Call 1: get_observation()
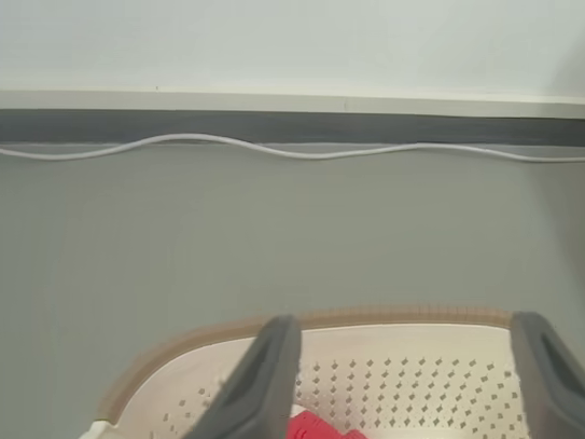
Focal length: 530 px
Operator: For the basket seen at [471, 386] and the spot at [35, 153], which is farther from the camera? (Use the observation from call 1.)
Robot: spot at [35, 153]
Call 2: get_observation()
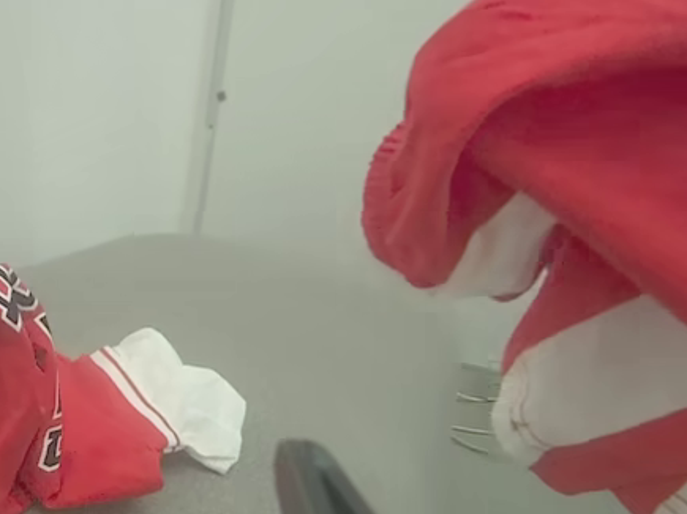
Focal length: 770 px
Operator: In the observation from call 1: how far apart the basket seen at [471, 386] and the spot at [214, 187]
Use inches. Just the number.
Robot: 15.7
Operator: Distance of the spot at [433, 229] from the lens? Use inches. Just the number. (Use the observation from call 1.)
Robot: 24.1
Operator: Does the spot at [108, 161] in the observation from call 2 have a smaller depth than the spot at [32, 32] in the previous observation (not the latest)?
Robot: no
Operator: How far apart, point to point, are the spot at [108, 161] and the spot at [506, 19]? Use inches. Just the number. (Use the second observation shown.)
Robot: 50.0
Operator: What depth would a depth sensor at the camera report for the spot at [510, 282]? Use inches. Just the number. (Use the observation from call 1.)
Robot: 21.6
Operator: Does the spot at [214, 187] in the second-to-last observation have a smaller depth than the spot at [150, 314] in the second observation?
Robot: yes
